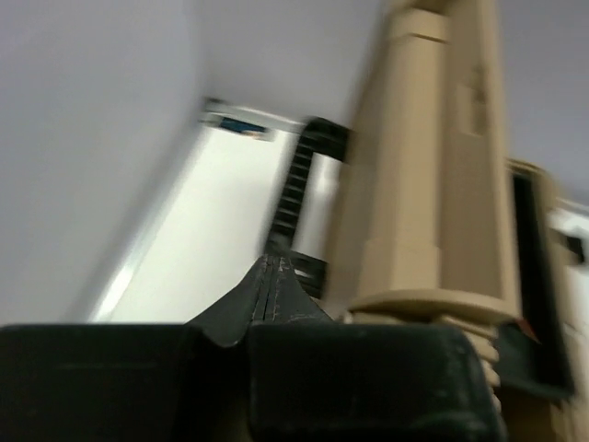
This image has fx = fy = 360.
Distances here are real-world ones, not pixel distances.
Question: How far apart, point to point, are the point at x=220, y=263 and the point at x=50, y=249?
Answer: The point at x=50, y=249 lies at a distance from the point at x=220, y=263 of about 0.230 m.

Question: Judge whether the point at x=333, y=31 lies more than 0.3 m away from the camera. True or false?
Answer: True.

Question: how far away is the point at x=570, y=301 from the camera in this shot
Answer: The point at x=570, y=301 is at a depth of 0.385 m.

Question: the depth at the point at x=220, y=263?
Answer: From the viewpoint of this photo, the point at x=220, y=263 is 0.568 m away.

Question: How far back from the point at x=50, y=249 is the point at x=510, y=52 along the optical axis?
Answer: The depth of the point at x=510, y=52 exceeds that of the point at x=50, y=249 by 0.070 m.

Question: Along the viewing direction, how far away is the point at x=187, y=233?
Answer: The picture puts the point at x=187, y=233 at a depth of 0.595 m.

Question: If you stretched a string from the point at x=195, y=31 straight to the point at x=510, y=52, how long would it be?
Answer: Going straight from the point at x=195, y=31 to the point at x=510, y=52 covers 0.489 m.

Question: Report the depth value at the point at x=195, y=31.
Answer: The point at x=195, y=31 sits 0.612 m from the camera.

